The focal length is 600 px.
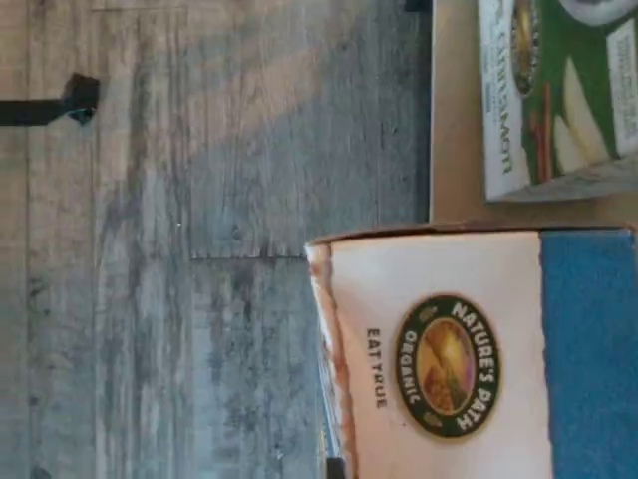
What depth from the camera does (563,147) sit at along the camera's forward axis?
22.6 centimetres

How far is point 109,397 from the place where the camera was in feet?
1.390

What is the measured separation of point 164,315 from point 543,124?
11.29 inches

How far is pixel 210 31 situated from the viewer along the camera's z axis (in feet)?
1.400

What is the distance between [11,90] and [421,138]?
0.963 feet

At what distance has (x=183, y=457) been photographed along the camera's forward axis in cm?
42.1

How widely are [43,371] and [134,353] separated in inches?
2.58

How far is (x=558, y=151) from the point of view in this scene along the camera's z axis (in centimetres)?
23.0

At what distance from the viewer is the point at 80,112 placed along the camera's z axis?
16.83 inches

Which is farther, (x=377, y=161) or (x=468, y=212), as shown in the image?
(x=377, y=161)

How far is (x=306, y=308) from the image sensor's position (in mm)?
420

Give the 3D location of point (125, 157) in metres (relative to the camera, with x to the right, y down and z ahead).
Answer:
(-0.143, -0.066, 0.427)

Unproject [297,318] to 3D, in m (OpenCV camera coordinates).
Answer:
(-0.021, 0.048, 0.420)

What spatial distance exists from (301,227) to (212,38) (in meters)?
0.147

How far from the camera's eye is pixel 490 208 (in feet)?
1.111

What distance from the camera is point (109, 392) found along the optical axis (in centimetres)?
42.4

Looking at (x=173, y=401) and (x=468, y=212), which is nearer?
(x=468, y=212)

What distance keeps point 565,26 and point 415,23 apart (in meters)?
0.221

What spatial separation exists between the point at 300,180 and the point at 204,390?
0.162 meters

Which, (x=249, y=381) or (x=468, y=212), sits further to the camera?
(x=249, y=381)

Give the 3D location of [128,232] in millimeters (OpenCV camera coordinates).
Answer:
(-141, -13, 425)
